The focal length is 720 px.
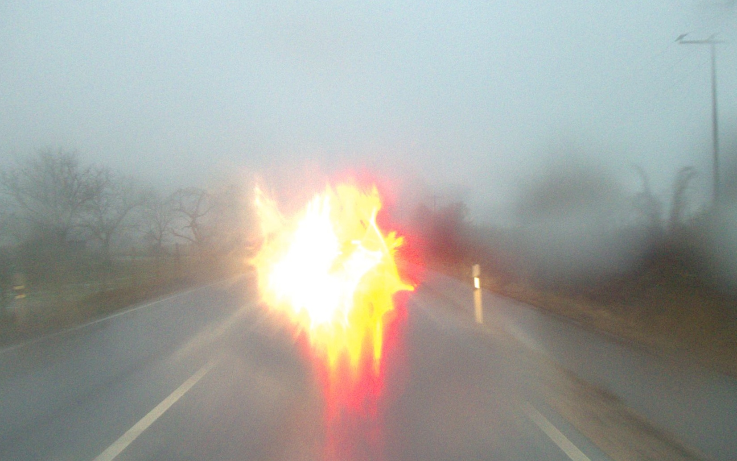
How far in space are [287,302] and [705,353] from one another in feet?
32.9

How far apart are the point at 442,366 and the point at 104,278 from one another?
21379 mm

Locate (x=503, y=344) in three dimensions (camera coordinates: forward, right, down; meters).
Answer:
(11.41, 2.14, 1.72)

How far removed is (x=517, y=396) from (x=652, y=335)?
7.01 metres

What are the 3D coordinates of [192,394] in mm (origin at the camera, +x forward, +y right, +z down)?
(7332, -1791, 1593)

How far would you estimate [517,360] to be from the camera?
9.72m

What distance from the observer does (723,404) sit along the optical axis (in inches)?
299

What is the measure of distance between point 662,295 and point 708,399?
23.8 ft

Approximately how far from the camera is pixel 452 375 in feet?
26.9

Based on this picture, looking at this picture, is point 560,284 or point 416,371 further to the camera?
point 560,284

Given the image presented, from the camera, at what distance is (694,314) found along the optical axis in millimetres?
13570

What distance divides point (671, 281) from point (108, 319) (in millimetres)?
11815

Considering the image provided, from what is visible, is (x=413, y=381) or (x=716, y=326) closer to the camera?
(x=413, y=381)

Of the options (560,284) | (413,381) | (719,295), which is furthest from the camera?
(560,284)

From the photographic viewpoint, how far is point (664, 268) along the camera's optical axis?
15.5 metres

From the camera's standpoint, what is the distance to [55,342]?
12.2 meters

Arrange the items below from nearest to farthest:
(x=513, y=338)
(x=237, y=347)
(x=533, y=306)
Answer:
(x=237, y=347), (x=513, y=338), (x=533, y=306)

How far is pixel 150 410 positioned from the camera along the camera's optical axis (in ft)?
20.8

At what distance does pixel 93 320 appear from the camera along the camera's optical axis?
1572 cm

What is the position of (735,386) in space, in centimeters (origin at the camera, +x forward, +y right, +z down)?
(849, 435, 176)

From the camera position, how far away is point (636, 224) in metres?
19.2

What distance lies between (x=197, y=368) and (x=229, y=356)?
136 cm

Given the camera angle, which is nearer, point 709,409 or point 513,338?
point 709,409
